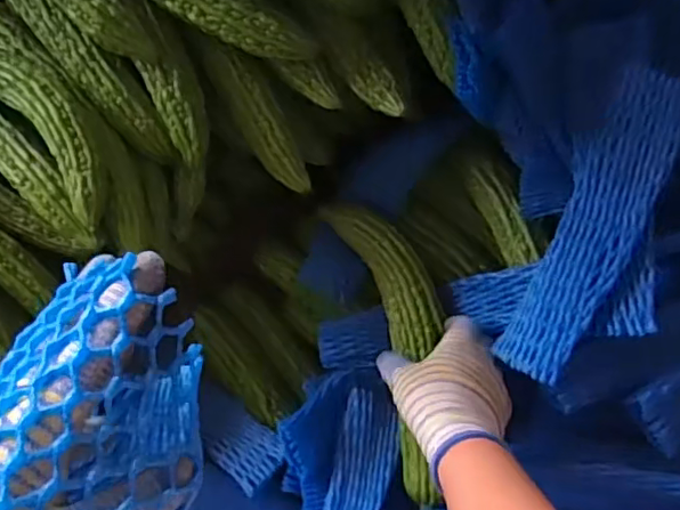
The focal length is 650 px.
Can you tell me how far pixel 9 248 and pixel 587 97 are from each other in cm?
49.9

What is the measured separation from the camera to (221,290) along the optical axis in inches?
26.38

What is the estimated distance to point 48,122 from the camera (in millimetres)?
500

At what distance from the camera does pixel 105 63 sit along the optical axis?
527mm

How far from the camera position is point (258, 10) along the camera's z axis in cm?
50.5

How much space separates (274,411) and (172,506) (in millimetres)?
409

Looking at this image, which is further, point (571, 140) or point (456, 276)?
point (456, 276)

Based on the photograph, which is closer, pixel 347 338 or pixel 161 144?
pixel 161 144

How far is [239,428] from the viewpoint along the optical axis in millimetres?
642

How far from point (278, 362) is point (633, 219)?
33.2 cm

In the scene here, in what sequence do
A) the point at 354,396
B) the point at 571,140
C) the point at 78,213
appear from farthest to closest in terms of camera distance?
the point at 354,396 → the point at 571,140 → the point at 78,213

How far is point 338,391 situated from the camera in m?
0.627

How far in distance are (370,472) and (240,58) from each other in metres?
0.376

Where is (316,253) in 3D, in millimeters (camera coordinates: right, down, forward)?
(-25, -1, 639)

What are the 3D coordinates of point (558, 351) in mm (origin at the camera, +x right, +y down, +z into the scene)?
(153, 70, 517)

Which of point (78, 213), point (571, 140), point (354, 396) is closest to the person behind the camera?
point (78, 213)

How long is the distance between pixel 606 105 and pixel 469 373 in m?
0.223

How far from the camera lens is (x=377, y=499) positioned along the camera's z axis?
0.578 metres

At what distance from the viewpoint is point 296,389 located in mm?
659

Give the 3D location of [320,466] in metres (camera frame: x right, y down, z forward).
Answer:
(-0.021, 0.188, 0.591)

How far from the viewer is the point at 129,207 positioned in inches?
20.83

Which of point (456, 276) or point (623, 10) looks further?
point (456, 276)

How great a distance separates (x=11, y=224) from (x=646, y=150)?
1.733 ft
